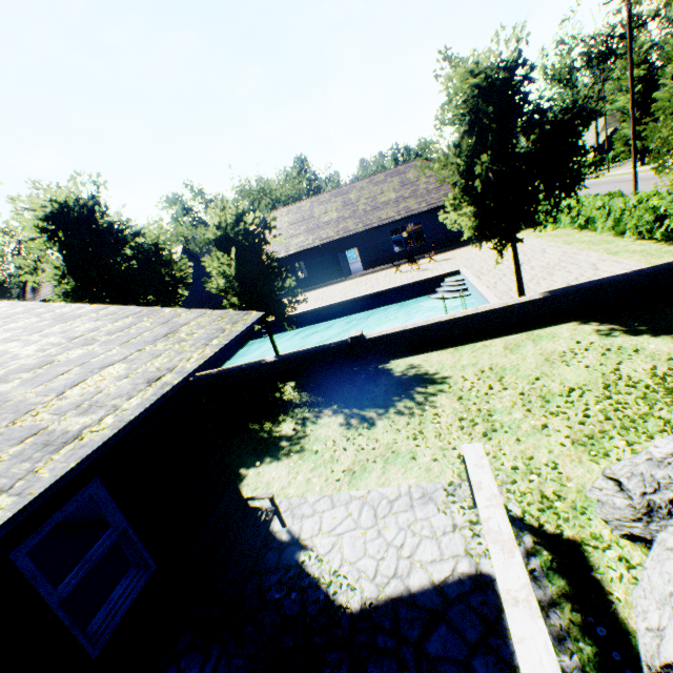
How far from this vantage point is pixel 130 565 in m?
6.16

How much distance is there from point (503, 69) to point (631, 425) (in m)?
9.13

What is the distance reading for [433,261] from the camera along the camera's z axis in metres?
24.7

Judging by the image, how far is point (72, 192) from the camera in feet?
40.7

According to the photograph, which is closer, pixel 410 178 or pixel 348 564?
pixel 348 564

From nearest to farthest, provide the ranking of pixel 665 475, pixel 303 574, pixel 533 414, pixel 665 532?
pixel 665 532
pixel 665 475
pixel 303 574
pixel 533 414

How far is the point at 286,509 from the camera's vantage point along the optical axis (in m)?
6.25

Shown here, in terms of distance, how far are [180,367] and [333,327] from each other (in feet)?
60.7

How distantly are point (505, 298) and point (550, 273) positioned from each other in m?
2.80

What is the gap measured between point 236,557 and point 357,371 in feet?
21.9

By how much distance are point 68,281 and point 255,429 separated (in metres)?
9.39

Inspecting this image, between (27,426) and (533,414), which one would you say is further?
(533,414)

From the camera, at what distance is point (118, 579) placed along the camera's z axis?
5.93 metres

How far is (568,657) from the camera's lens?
327cm

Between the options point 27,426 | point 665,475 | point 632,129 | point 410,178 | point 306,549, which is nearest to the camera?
point 27,426

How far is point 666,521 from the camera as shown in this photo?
383 cm

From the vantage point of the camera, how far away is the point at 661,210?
494 inches

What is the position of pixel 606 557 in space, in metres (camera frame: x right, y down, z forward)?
(3.17, 2.60, 3.95)

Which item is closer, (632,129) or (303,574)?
(303,574)

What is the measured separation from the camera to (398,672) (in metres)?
3.57

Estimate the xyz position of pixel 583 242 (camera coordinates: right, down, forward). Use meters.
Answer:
(12.39, -4.73, 16.91)

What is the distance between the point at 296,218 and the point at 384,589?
3272cm

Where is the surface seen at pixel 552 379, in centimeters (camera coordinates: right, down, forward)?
(475, 94, 740)
